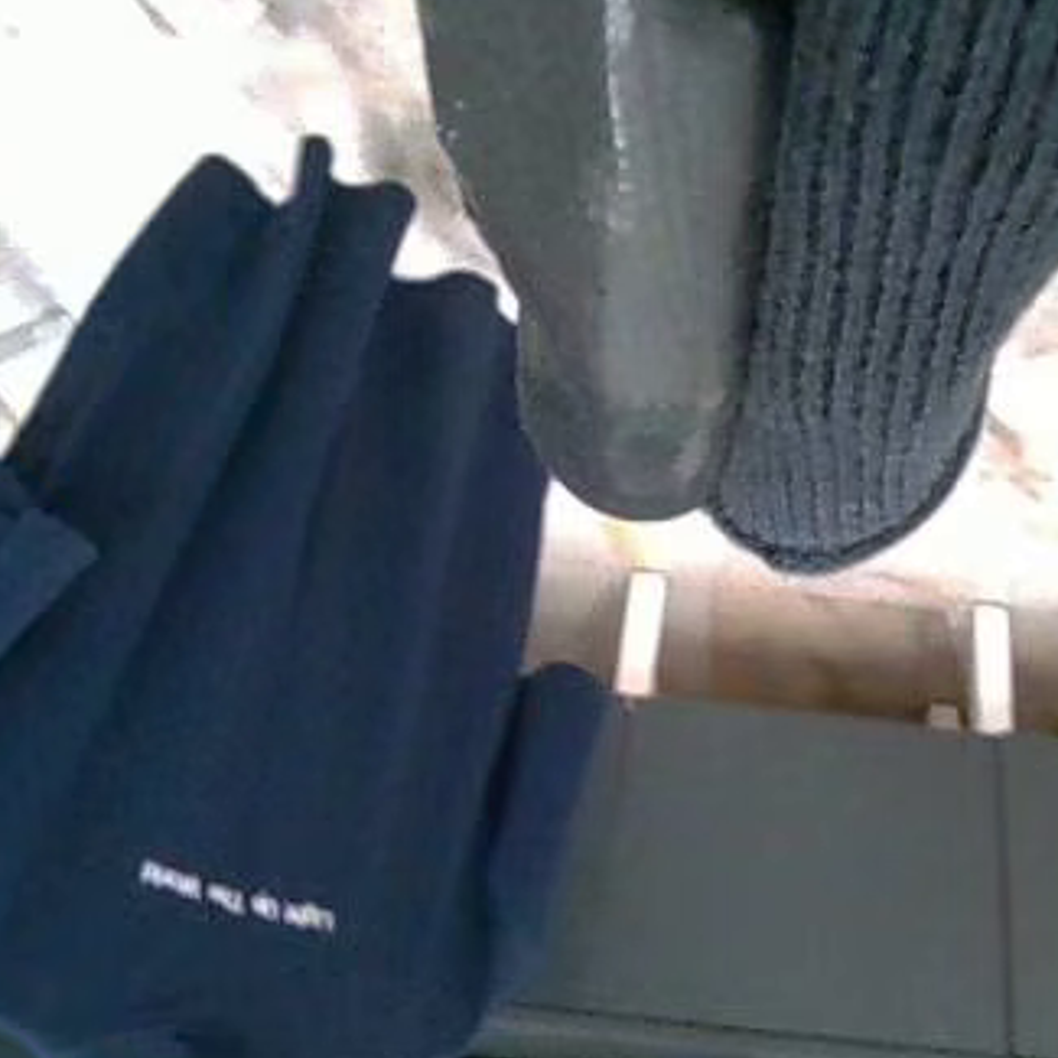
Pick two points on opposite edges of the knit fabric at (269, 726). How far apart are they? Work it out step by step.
Physical span ≈ 40.4 cm
Edges: (24, 431), (494, 997)
Span in pixels = √((494 − 24)² + (997 − 431)²) = 736 px
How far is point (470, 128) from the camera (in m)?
0.077
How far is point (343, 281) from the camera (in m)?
0.814
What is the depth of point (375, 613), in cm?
76.3
